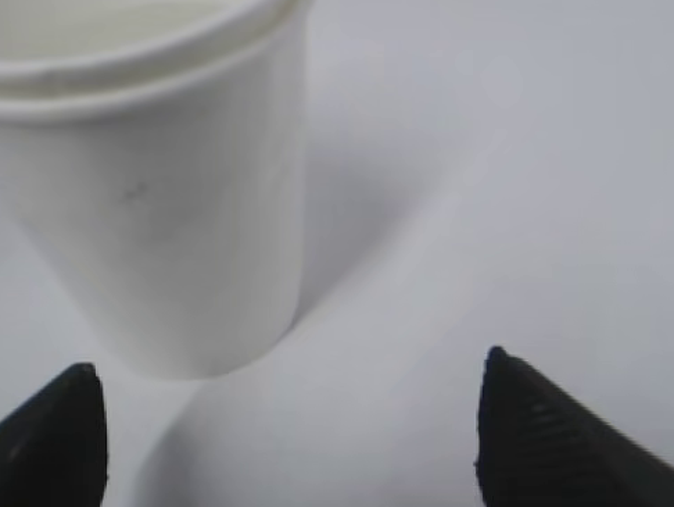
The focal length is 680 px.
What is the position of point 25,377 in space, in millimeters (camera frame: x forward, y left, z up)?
(162, 76, -30)

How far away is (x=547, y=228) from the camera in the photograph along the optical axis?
7.47 inches

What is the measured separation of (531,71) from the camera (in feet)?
0.818

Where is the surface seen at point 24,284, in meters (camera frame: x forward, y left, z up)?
(0.185, 0.087, -0.008)

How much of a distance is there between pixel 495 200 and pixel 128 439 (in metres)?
0.119

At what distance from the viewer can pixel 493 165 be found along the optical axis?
0.694 feet

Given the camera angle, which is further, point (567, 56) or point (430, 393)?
point (567, 56)

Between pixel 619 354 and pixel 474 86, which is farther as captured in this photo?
pixel 474 86

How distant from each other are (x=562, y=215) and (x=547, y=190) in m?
0.011

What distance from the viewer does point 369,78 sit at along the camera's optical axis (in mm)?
254

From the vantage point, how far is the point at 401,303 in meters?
0.173

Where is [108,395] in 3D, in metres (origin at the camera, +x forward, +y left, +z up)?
(0.157, 0.054, -0.033)

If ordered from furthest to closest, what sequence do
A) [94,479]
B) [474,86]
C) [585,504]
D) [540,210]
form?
[474,86], [540,210], [94,479], [585,504]

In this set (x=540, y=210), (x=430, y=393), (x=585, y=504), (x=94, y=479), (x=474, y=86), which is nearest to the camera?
(x=585, y=504)

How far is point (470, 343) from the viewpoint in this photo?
0.162m

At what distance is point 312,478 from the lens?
5.48 inches

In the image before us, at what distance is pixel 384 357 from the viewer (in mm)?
161

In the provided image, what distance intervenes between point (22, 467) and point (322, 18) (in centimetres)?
24.5

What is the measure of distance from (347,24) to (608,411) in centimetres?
19.6

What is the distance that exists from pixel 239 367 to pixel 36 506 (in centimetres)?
7.4

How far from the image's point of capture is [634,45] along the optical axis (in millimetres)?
258

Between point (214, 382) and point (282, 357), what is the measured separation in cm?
1.7

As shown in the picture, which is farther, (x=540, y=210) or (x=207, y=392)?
(x=540, y=210)
